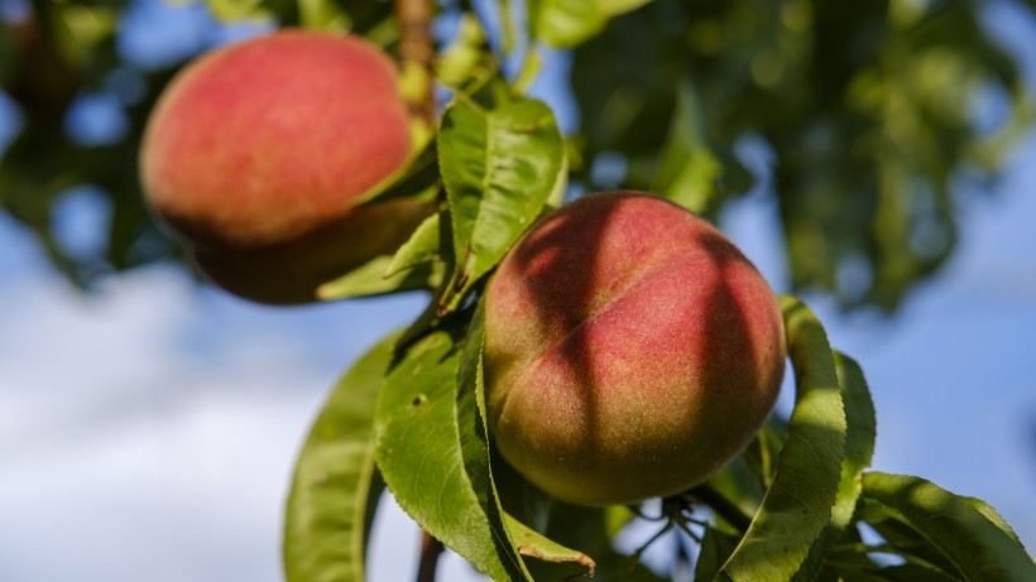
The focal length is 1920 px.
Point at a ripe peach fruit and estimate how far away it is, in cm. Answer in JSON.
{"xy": [628, 351], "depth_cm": 41.3}
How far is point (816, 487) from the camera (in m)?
0.404
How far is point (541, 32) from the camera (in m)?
0.547
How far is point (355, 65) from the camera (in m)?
0.530
